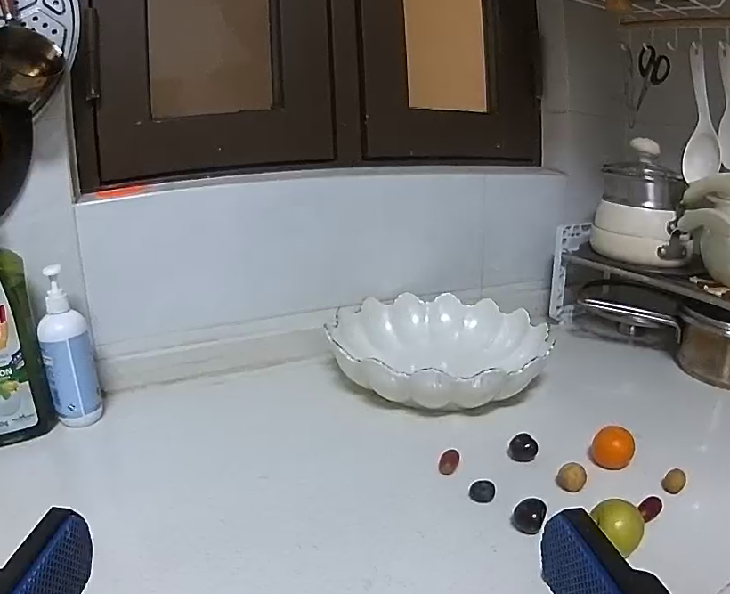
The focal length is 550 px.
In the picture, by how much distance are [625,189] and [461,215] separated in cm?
26.0

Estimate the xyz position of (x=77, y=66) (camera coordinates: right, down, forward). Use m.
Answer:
(-0.360, -0.309, 0.593)

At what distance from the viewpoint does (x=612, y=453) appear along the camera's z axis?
0.474 m

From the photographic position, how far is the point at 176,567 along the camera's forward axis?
35.9 cm

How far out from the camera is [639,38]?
74.7cm

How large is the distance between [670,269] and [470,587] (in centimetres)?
58.6

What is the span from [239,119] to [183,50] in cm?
13.0

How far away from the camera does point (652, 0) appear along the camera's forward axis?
61.9 centimetres

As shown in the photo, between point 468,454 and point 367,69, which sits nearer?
point 468,454

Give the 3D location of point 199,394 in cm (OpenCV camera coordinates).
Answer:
(-20.4, 11.9, 64.8)

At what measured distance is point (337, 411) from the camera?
60.9 centimetres

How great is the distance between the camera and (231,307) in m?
0.712

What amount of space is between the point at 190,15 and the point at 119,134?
196 millimetres

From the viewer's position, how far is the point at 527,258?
35.81 inches

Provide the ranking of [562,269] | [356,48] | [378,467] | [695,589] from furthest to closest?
1. [562,269]
2. [356,48]
3. [378,467]
4. [695,589]

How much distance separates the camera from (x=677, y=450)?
50.6 centimetres

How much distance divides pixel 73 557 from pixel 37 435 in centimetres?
55.1

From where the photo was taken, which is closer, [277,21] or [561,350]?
[277,21]

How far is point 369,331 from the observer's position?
75.2 cm

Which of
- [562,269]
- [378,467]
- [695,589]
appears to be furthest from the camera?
[562,269]

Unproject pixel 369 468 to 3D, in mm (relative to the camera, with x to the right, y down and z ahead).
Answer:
(6, 161, 499)

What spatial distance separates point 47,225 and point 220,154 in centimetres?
25.4

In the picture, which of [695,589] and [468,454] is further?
[468,454]
